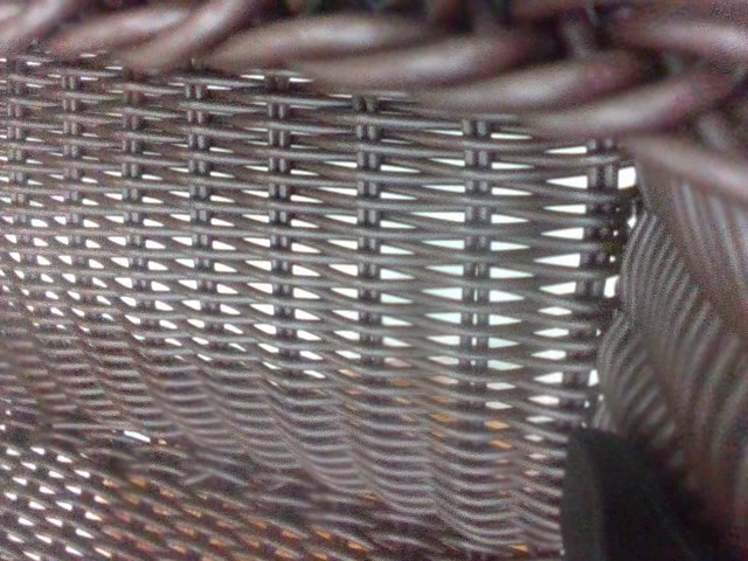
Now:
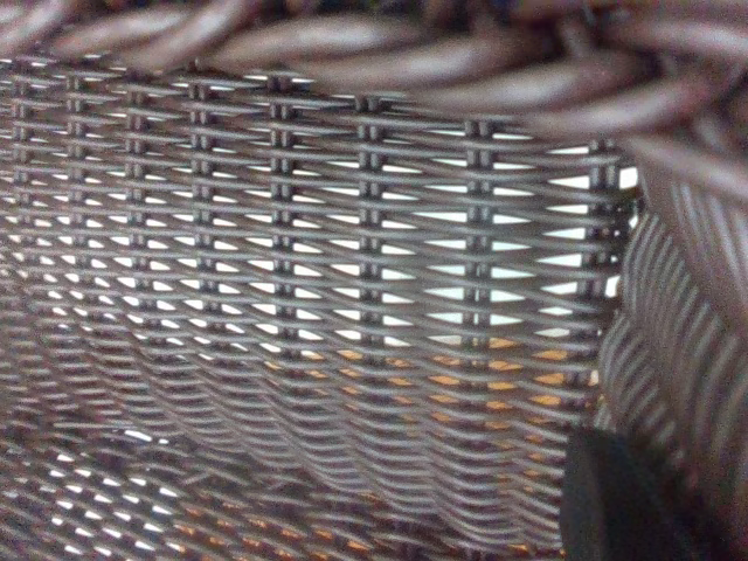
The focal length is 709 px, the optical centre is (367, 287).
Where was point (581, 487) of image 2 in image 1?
on the gripper
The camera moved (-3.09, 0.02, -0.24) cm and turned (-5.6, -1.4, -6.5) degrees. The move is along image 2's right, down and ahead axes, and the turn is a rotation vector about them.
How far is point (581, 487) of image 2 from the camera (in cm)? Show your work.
Same point in image 1: it moves with the camera, so can't triangulate
Estimated depth ≈ 11.2 cm
